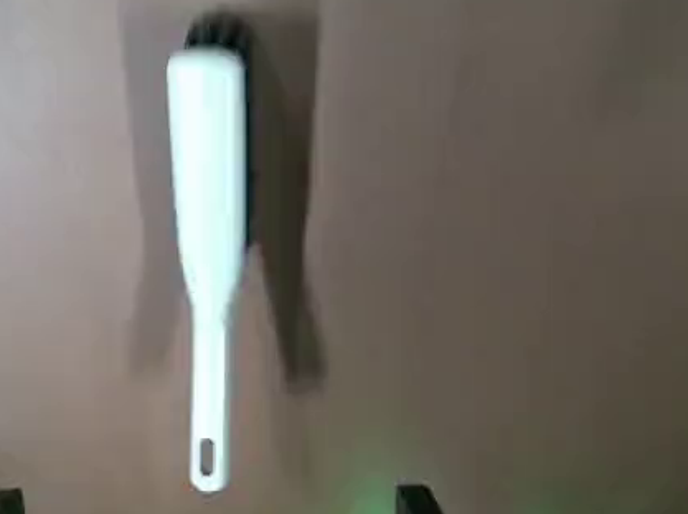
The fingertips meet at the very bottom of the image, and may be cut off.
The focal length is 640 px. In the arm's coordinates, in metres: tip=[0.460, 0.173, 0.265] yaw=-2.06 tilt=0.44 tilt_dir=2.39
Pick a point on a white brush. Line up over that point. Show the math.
White brush: at (207, 70)
Where the gripper would land: (290, 133)
Error right in the image ≈ -0.039 m
Error up in the image ≈ 0.050 m
Image right, in the arm's axes = (cos(yaw), sin(yaw)) = (cos(-2.06), sin(-2.06)) = (-0.470, -0.883)
Image up, in the arm's axes = (-sin(yaw), cos(yaw)) = (0.883, -0.470)
Move = error right * image right + error up * image up = -0.039 * (-0.470, -0.883) + 0.050 * (0.883, -0.470) = (0.062, 0.011) m
Goal = tip + move = (0.460, 0.173) + (0.062, 0.011) = (0.522, 0.184) m
Distance to move = sqrt(0.062^2 + 0.011^2) = 0.063 m
Lined up to begin with (within 0.02 m)? 0.063 >= 0.02, so no
